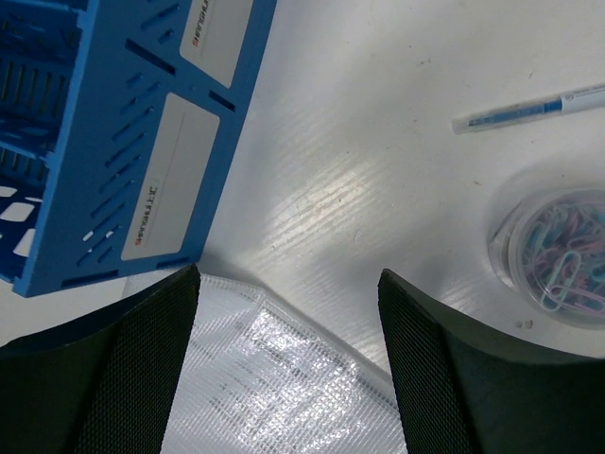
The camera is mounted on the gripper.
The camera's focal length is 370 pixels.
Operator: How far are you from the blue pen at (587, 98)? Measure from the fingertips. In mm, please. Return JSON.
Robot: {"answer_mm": 184}
